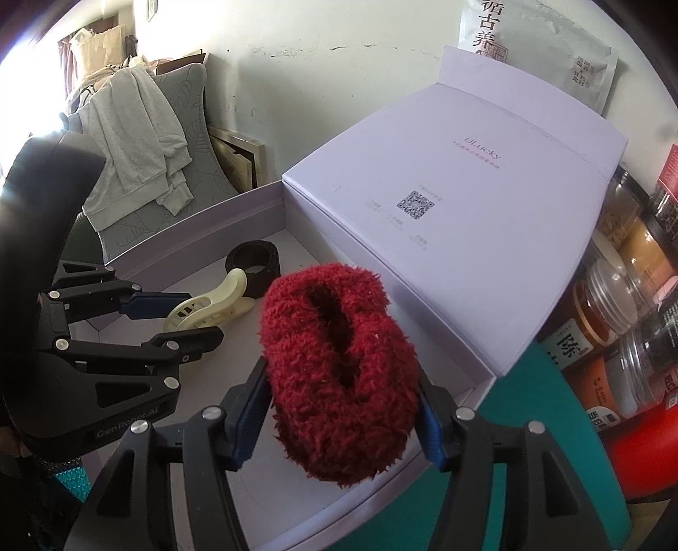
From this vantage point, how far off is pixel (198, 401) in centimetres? 15.3 cm
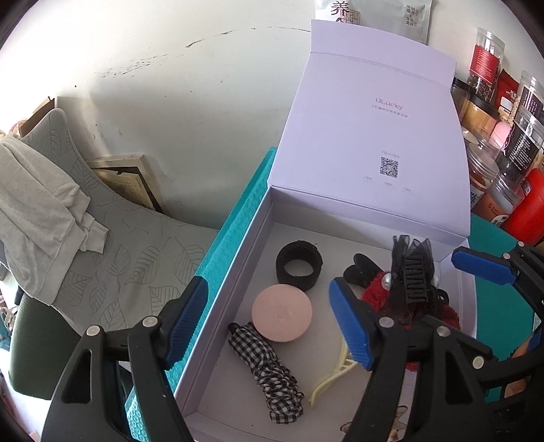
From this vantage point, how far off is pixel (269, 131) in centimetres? 42.2 cm
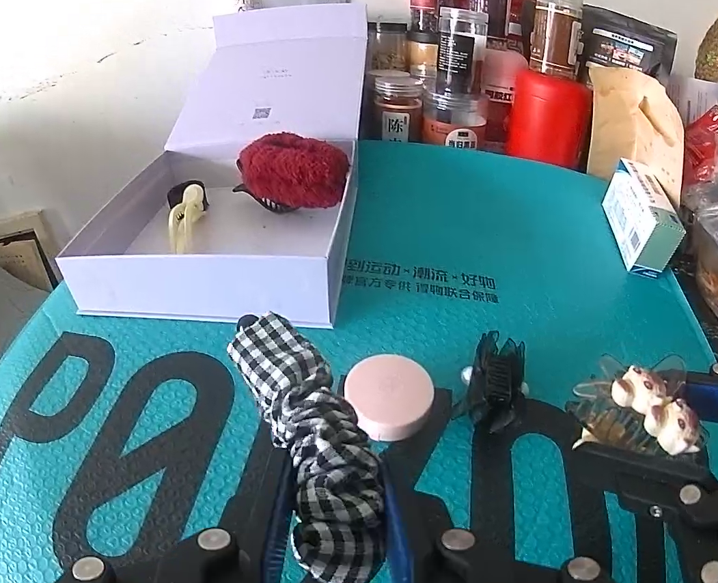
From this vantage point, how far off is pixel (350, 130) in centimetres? 45.0 cm
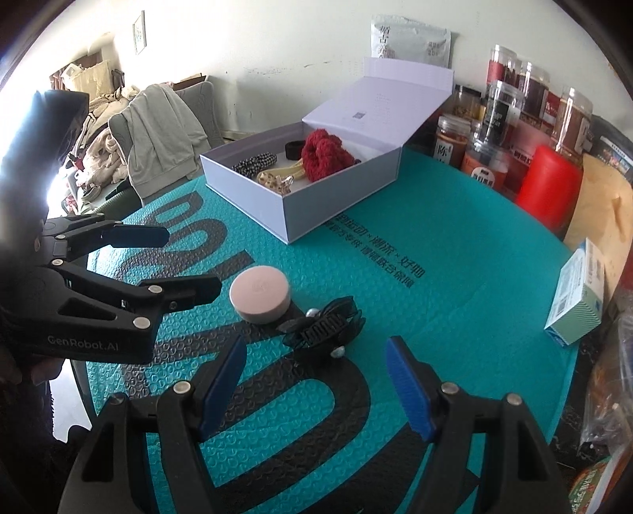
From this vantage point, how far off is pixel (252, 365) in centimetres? 17.6 cm
